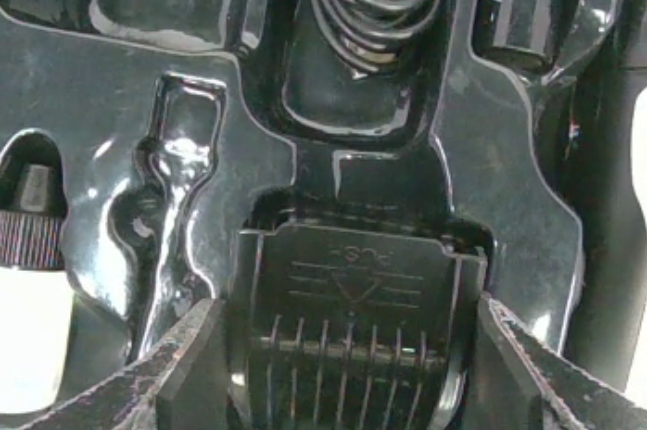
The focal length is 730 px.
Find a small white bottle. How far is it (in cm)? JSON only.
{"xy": [23, 295], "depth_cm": 15.5}
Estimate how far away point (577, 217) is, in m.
0.157
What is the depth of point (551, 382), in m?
0.099
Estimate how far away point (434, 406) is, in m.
0.145
